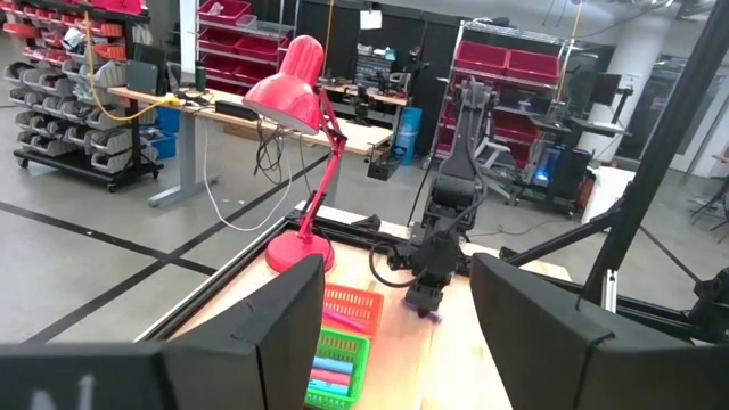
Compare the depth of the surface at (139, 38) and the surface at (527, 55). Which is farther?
the surface at (527, 55)

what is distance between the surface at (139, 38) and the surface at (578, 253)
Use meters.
3.73 m

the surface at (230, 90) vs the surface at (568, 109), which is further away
the surface at (230, 90)

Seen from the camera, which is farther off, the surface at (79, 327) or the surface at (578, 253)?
the surface at (578, 253)

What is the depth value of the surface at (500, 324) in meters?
0.09 m

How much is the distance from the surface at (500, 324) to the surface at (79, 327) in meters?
2.04 m

